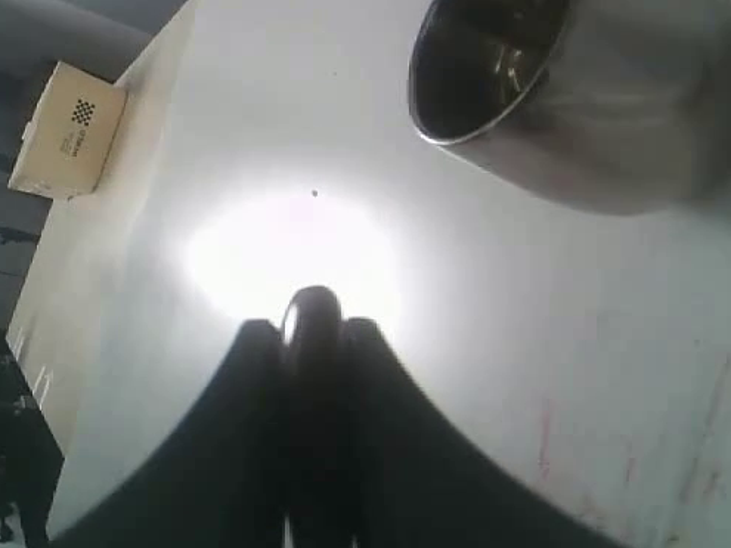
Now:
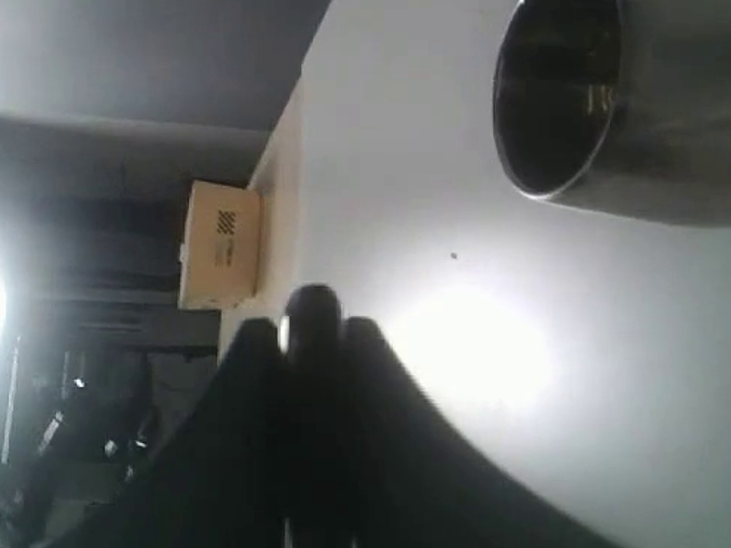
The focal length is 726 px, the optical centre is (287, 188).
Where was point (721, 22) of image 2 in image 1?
[651, 17]
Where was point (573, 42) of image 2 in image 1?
[506, 2]
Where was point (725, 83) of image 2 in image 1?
[639, 76]
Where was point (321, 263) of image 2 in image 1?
[177, 176]
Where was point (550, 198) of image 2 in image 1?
[448, 146]
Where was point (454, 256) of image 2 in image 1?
[315, 193]
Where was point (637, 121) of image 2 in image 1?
[554, 89]
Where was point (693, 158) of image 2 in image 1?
[589, 139]
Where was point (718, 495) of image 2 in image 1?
[509, 453]
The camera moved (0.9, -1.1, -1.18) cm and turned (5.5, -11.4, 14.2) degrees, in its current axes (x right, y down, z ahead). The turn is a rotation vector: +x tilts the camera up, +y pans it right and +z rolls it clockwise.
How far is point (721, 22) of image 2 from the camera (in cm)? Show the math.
Same point in image 1: (651, 17)
Lens distortion: small
Corrected for the turn = (651, 17) rotated by (-5.5, 11.4, -14.2) degrees = (787, -38)
Parallax in x = 787 - 721 = 66 px
Pixels from centre = 787 - 287 = 500 px
Depth = (focal length · move right - pixels from centre · move ahead) / parallax = (726 · 0.9 - 500 · (-1.18)) / 66 = (653.4 - (-590)) / 66 = 1243.4 / 66 = 18.8 cm
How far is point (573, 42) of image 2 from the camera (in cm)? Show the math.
Same point in image 1: (506, 2)
Lens distortion: small
Corrected for the turn = (506, 2) rotated by (-5.5, 11.4, -14.2) degrees = (618, -6)
Parallax in y = -6 - 42 = -48 px
Pixels from centre = -6 - 188 = -194 px
Depth = (focal length · move down - pixels from centre · move ahead) / parallax = (726 · (-1.1) - (-194) · (-1.18)) / (-48) = (-798.6 - 228.92) / (-48) = -1027.52 / (-48) = 21.4 cm
